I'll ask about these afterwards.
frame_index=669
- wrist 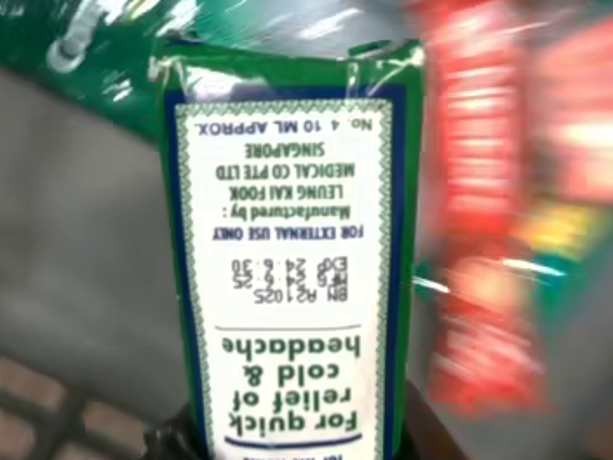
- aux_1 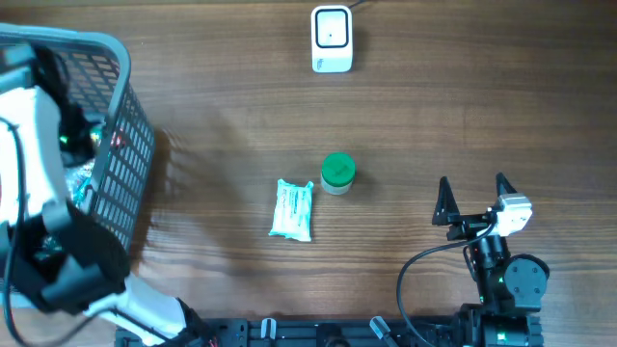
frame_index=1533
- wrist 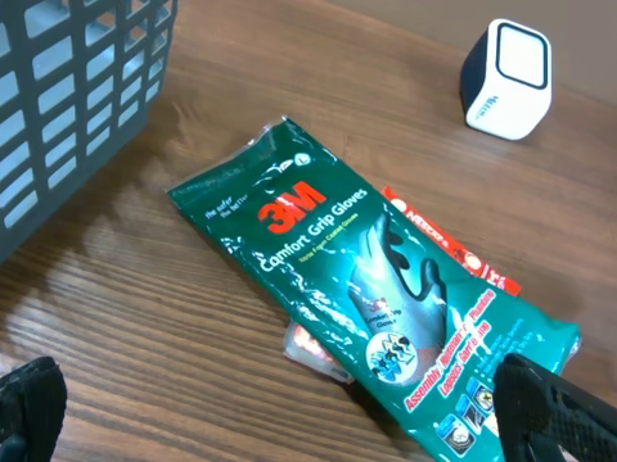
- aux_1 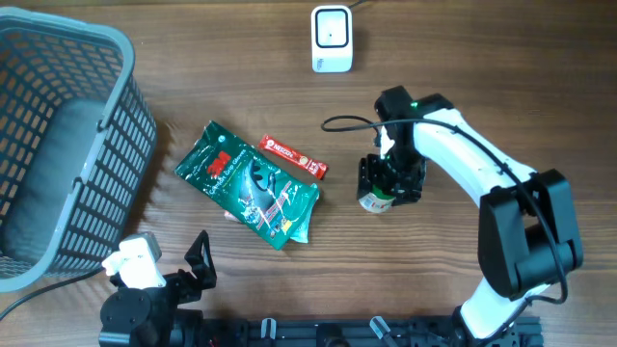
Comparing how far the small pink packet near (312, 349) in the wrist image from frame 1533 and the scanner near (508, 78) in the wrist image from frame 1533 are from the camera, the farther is the scanner.
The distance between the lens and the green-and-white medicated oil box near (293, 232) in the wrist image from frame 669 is 59 millimeters.
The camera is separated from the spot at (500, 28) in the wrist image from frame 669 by 198 millimeters.
